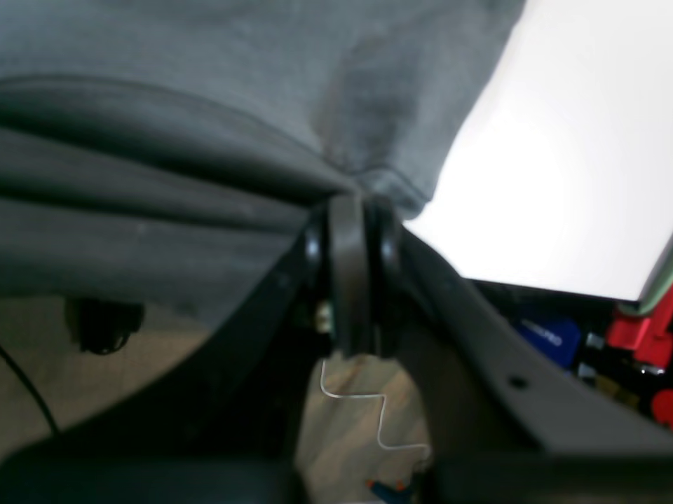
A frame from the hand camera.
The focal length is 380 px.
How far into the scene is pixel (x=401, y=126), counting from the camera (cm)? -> 12.5
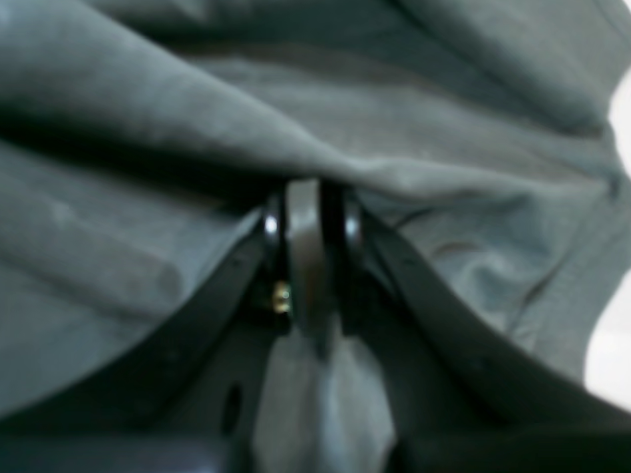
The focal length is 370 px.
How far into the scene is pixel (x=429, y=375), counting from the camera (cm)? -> 6.3
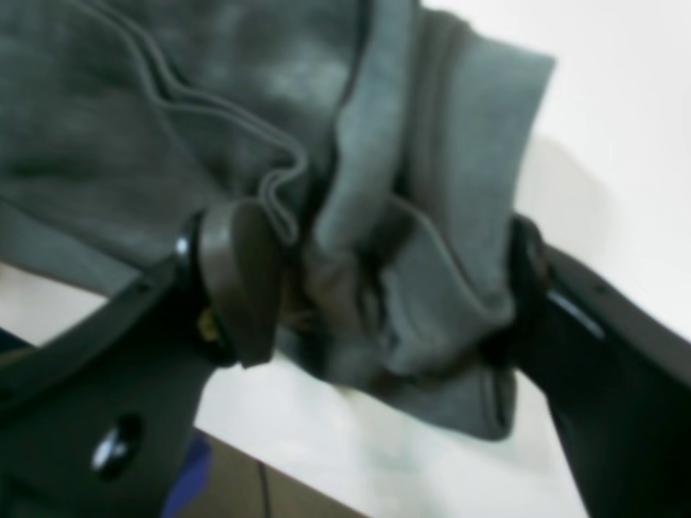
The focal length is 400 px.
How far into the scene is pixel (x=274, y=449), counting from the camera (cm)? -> 16.7
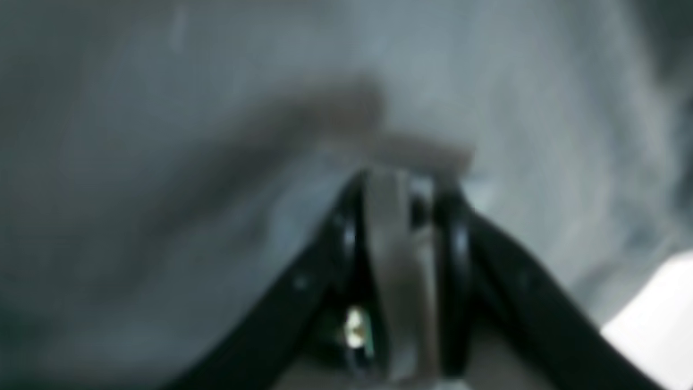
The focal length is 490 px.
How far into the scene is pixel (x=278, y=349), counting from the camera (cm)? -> 6.8
